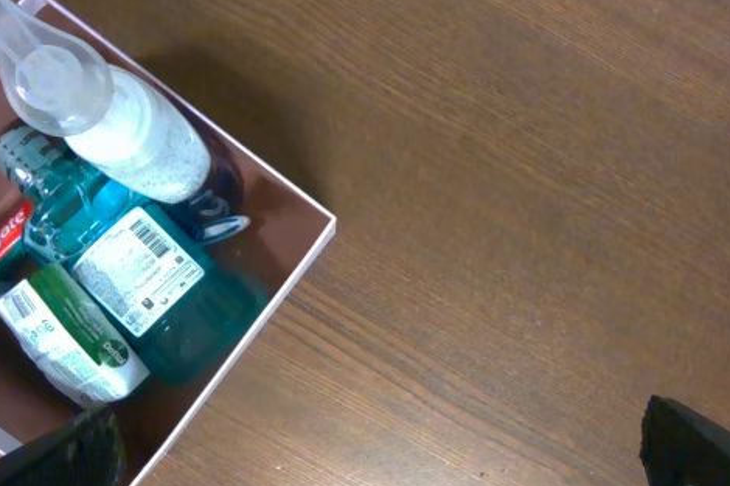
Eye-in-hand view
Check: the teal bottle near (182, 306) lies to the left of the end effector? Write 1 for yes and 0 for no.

1

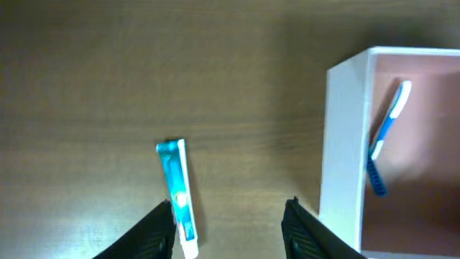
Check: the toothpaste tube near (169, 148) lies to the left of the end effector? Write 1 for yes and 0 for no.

1

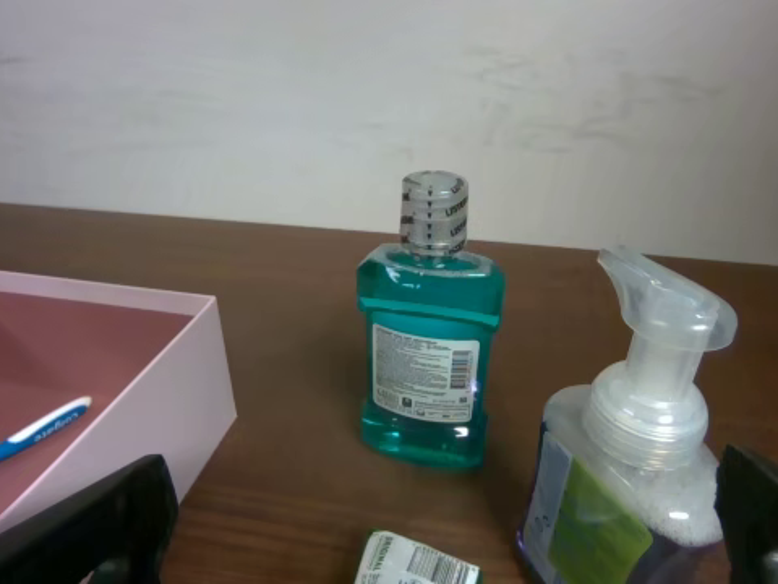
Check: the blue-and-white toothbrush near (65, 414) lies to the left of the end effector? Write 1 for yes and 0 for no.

1

